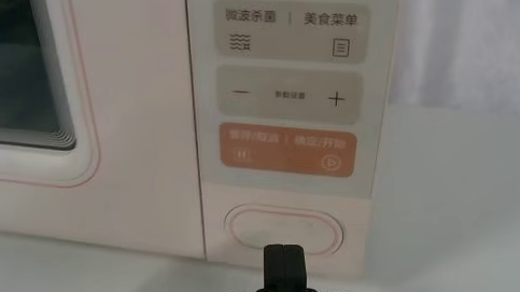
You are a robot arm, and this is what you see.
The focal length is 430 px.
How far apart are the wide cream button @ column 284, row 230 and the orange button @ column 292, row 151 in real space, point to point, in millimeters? My estimate is 46 millimeters.
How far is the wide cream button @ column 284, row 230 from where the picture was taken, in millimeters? About 204 millimeters.
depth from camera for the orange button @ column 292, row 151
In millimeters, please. Roughly 182 millimeters.
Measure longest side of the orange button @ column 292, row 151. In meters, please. Roughly 0.058 meters at its longest.
